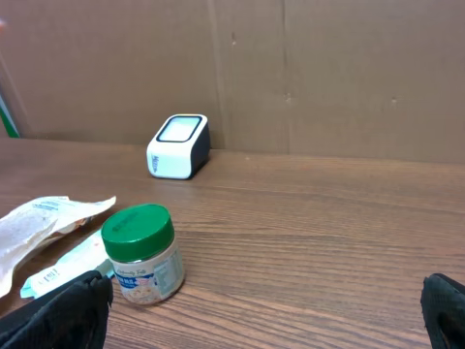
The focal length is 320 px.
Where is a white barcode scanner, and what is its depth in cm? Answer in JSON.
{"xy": [179, 146], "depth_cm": 55.7}
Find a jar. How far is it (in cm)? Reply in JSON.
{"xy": [140, 242], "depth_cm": 28.7}
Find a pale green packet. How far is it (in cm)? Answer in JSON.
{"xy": [86, 258], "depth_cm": 35.6}
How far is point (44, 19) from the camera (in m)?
0.710
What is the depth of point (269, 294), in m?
0.326
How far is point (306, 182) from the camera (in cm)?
53.7
